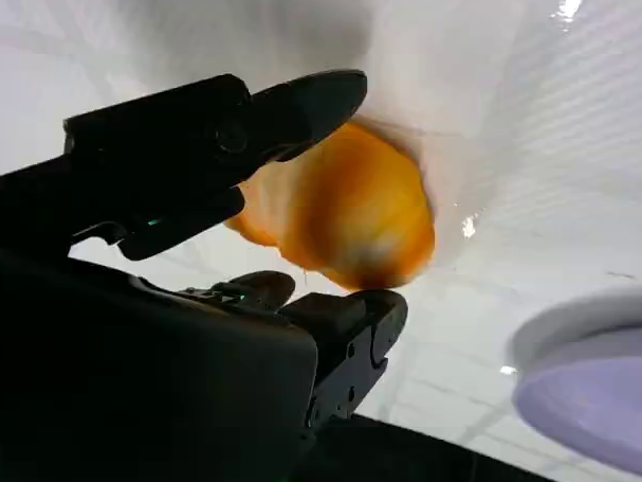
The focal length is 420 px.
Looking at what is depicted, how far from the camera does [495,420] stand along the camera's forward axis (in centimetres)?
36.4

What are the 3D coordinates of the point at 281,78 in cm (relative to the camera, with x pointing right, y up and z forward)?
(-1.5, 6.0, 15.5)

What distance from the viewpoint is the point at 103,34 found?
171mm

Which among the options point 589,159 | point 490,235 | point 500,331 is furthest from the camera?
point 500,331

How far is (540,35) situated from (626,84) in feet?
0.091

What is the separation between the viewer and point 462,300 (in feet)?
0.761

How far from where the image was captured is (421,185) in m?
0.156

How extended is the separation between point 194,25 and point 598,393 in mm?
299

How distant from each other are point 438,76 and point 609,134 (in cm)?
5.5

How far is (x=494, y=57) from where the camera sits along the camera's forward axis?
12.1 centimetres

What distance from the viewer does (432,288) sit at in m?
0.233

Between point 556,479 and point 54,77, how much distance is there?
57.4 centimetres

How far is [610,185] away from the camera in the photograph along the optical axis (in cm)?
14.0

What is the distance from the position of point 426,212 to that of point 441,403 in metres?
0.278

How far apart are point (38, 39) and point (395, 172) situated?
0.173 metres

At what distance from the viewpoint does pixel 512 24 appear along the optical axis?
0.368 feet

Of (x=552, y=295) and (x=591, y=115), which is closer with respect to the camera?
(x=591, y=115)

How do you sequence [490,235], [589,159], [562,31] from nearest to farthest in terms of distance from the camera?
1. [562,31]
2. [589,159]
3. [490,235]

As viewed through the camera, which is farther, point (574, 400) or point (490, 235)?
point (574, 400)

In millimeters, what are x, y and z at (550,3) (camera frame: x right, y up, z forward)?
(59, 61, 105)

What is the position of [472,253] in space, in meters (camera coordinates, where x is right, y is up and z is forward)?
(0.072, -0.006, 0.196)

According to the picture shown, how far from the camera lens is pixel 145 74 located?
18.0 centimetres

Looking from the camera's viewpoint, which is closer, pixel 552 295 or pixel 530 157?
pixel 530 157
